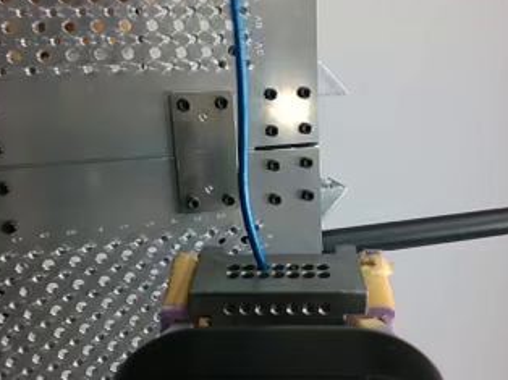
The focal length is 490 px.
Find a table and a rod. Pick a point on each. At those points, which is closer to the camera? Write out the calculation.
Table: at (50, 314), depth ≈ 40.3 cm
Rod: at (463, 223), depth ≈ 52.2 cm
Comparison: 40.3 < 52.2
Answer: table
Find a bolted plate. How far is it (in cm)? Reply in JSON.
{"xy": [203, 151], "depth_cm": 40.2}
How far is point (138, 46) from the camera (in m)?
0.376
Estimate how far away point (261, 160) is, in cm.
42.1
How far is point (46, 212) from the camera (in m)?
0.385
